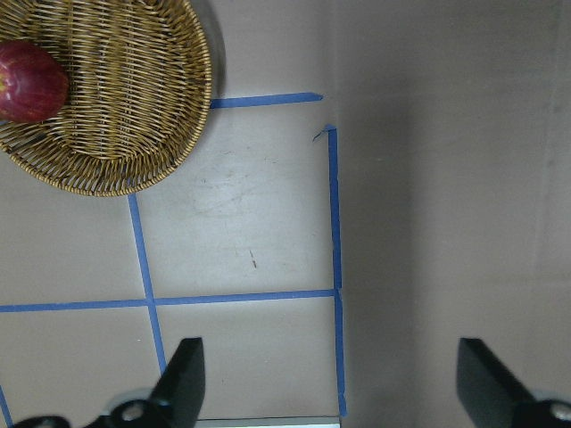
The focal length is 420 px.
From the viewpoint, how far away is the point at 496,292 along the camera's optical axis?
0.527 metres

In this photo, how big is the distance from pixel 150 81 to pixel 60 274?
0.275 metres

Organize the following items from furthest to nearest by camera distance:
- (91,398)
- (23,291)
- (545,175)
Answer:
(91,398)
(23,291)
(545,175)

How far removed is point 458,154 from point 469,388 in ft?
1.277

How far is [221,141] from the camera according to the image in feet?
1.559

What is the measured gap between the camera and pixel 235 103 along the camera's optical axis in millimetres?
462

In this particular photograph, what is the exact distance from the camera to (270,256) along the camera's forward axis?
0.518 metres

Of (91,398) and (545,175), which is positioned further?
(91,398)

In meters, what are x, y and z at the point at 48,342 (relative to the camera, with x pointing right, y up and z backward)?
(-0.333, -0.176, -0.564)

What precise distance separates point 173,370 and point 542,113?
486mm

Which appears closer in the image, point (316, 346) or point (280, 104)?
point (280, 104)

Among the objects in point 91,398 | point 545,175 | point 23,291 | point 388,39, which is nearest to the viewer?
point 388,39

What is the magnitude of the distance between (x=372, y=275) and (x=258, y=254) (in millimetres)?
146

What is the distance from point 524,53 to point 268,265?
37.2 centimetres

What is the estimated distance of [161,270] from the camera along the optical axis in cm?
52.7

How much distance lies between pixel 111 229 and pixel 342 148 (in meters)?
0.296

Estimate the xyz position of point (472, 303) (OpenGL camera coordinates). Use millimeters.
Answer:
(229, -115, -533)

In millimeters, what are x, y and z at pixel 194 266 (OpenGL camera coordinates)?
(-125, -66, -524)

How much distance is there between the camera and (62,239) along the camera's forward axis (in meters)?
0.516

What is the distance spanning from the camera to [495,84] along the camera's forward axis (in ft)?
1.479

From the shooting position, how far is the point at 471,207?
0.494 m

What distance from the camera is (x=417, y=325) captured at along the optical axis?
1.784ft

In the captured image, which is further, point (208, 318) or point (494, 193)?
point (208, 318)
